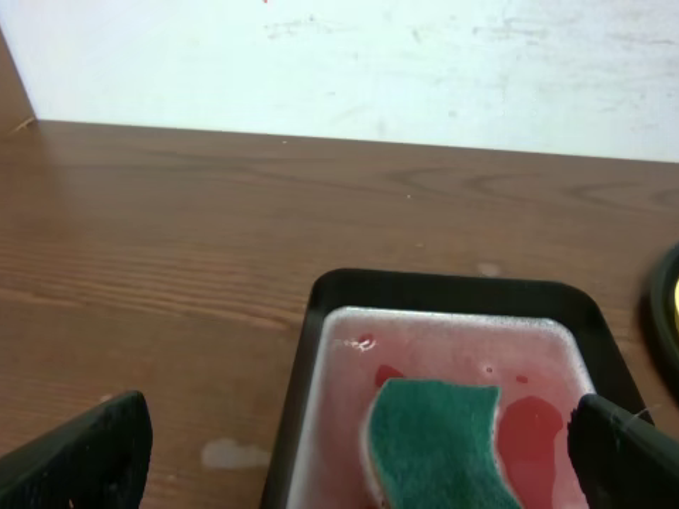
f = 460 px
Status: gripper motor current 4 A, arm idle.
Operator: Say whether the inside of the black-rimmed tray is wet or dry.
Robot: The inside of the tray is wet, with red liquid spread over it.
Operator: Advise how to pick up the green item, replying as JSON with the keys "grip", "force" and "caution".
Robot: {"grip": "pinch it from opposite sides", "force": "gentle", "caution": "it may be soaked, so lift slowly and avoid squeezing out drips"}
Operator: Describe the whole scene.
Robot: A black-rimmed tray holding a green sponge-like pad and some red liquid sits on a brown wooden surface, with a marked white surface behind it. Two dark gripper fingers reach in from the lower corners. Part of a dark, rounded object with something yellow in it shows at the right edge.
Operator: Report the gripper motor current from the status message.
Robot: 4 A
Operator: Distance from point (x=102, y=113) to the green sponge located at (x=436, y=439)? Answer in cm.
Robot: 63.5 centimeters
